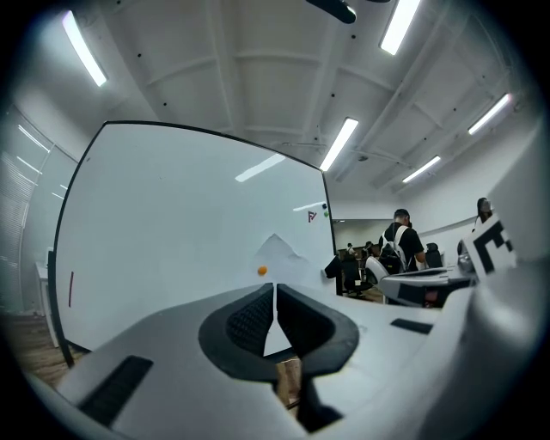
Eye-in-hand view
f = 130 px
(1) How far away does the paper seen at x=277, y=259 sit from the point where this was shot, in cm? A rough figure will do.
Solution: 47 cm.
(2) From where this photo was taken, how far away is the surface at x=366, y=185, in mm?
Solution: 4171 mm.
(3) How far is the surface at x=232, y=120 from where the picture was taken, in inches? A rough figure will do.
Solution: 87 in.
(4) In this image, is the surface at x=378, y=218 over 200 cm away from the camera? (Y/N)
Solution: Y.
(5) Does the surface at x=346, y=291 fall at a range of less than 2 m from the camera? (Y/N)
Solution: N.
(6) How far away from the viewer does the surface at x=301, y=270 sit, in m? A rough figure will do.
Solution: 0.51 m.
